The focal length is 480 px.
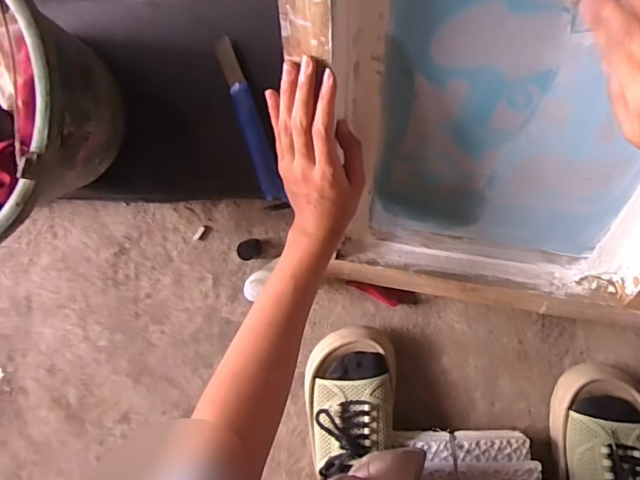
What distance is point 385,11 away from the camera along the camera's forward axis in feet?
1.100

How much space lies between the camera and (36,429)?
0.680 meters

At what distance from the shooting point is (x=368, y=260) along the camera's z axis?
1.689 ft

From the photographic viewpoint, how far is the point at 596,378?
0.496 metres

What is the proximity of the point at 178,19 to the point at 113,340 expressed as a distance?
1.318 ft

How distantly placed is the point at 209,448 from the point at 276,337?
89 mm

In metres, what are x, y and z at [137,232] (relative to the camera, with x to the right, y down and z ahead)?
(-0.228, -0.010, 0.618)

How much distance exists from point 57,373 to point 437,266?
51.9cm

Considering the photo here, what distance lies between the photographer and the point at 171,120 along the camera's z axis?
1.859 ft

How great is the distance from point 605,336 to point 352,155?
14.74 inches

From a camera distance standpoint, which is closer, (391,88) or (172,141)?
(391,88)

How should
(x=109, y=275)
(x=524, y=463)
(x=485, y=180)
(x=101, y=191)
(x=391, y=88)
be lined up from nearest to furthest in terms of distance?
(x=391, y=88) < (x=485, y=180) < (x=524, y=463) < (x=101, y=191) < (x=109, y=275)

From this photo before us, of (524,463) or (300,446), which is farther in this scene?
(300,446)

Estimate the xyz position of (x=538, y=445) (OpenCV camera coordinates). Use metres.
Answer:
(0.259, 0.241, 0.551)

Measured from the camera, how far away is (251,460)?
0.361 metres

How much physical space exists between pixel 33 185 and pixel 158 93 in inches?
8.27

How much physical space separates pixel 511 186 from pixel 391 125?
0.425ft

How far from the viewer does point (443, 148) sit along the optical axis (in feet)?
1.369

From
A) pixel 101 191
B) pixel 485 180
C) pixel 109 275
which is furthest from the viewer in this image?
pixel 109 275

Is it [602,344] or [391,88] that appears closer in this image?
[391,88]

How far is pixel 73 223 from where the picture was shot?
626 millimetres

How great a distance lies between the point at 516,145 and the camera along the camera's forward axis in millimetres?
398

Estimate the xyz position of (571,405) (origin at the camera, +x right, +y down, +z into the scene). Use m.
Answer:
(0.273, 0.179, 0.502)
